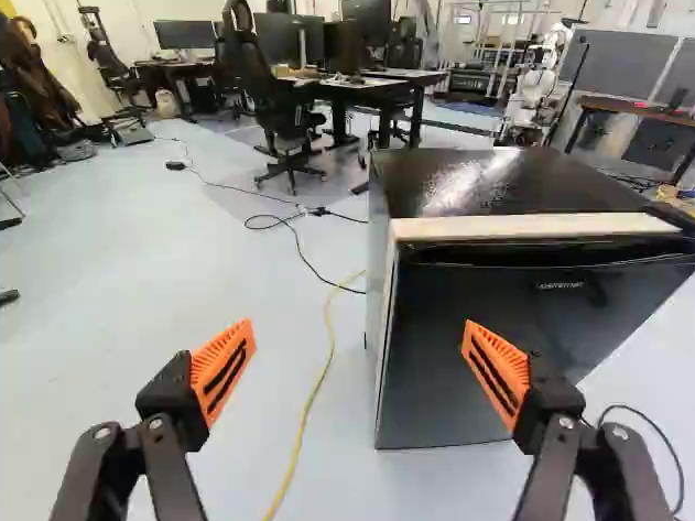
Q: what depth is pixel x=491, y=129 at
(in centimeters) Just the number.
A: 395.5
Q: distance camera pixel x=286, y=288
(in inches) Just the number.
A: 55.5
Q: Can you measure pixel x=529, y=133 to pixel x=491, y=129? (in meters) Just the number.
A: 1.634
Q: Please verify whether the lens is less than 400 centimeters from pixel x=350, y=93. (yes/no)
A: Yes
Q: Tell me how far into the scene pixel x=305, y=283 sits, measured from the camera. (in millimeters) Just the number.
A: 1432
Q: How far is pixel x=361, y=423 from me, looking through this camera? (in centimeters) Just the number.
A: 87.2
